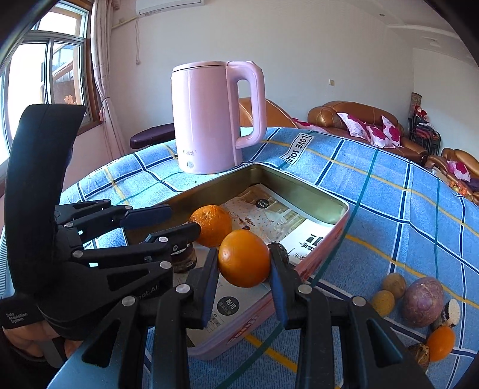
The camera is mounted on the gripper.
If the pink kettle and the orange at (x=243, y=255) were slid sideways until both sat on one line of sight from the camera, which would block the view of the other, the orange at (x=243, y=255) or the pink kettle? The orange
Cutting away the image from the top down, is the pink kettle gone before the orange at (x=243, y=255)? Yes
